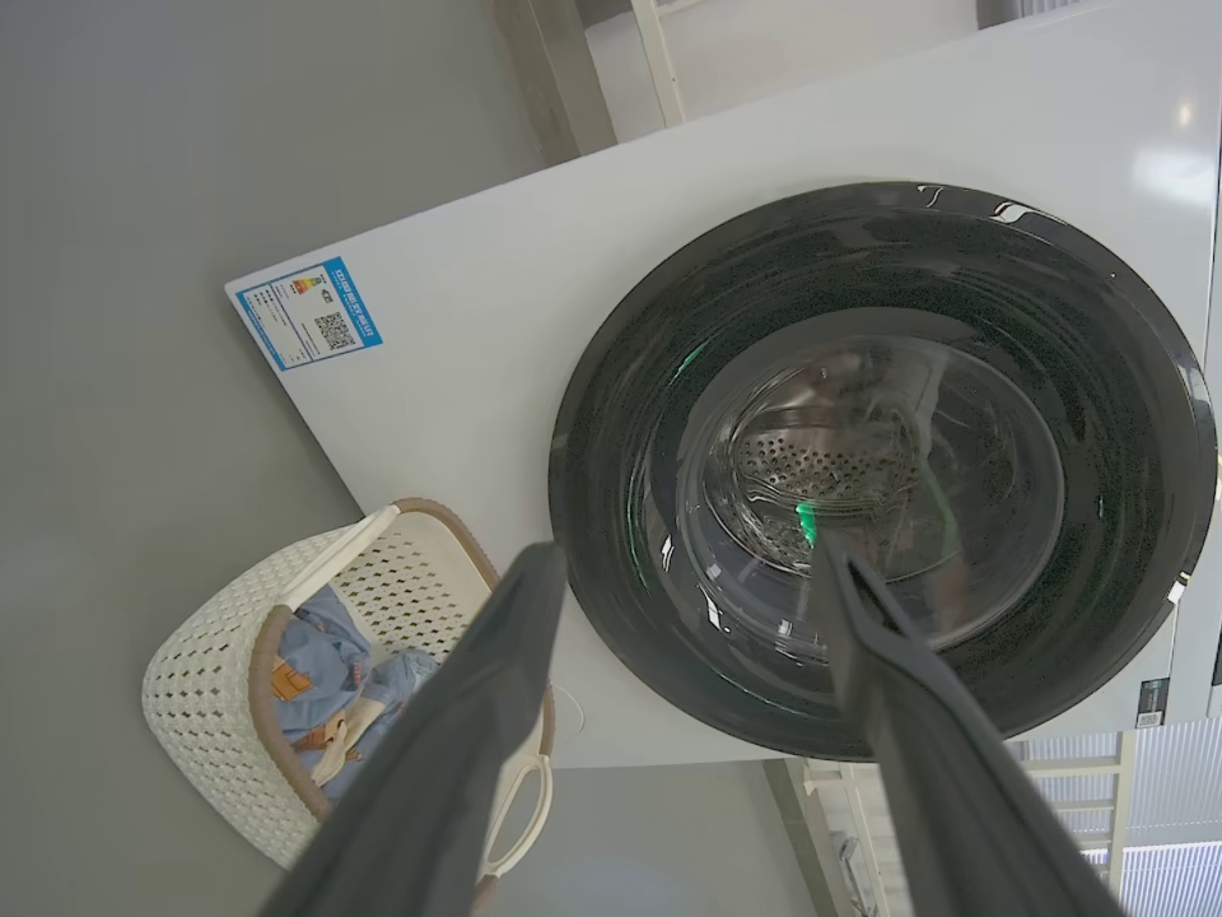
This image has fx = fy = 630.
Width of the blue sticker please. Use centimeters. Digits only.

6.5

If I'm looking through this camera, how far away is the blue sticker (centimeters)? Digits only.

45.5

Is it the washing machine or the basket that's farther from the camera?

basket

